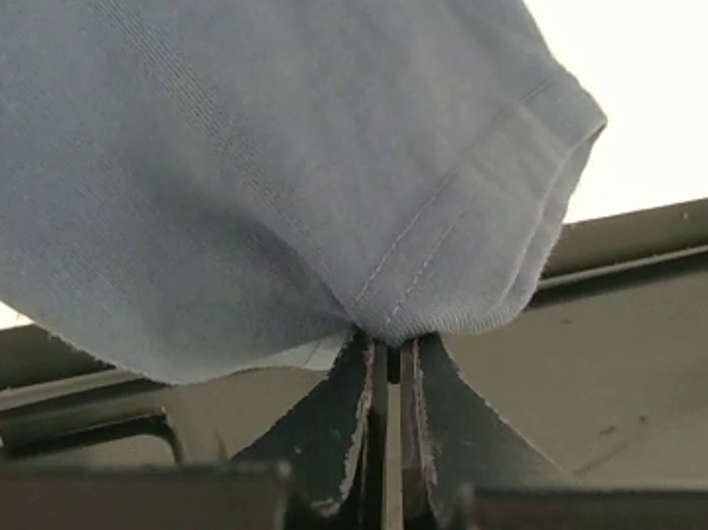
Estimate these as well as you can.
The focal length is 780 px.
Q1. Give the depth of the surface at (354, 448) relative to the camera.
[1] 189 millimeters
[2] 86 millimeters
A1. 2

Q2. In this image, which is closer: the surface at (160, 251) or the surface at (681, 263)?
[1] the surface at (160, 251)
[2] the surface at (681, 263)
A2. 1

Q3. Estimate depth: the surface at (628, 192).
[1] 276 millimeters
[2] 395 millimeters
[3] 810 millimeters
[4] 566 millimeters
A3. 1

Q4. Let me know the depth of the surface at (588, 324).
[1] 205 millimeters
[2] 288 millimeters
[3] 145 millimeters
[4] 405 millimeters
A4. 2

Q5. Let me know the depth of the surface at (109, 180).
[1] 117 millimeters
[2] 359 millimeters
[3] 205 millimeters
[4] 629 millimeters
A5. 3

